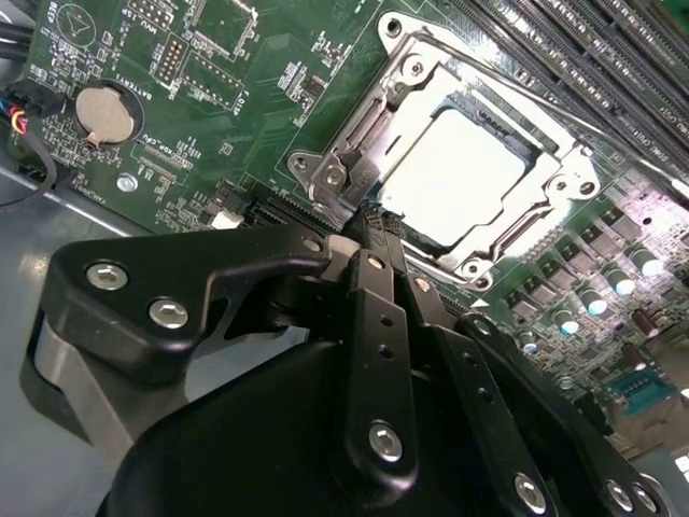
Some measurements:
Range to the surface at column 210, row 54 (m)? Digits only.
0.141

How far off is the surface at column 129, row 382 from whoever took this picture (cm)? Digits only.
6.7

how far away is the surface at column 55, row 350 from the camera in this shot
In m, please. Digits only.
0.070

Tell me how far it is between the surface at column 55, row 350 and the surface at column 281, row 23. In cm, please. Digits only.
11.5

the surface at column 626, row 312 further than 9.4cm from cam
yes

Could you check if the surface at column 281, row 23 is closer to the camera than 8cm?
no

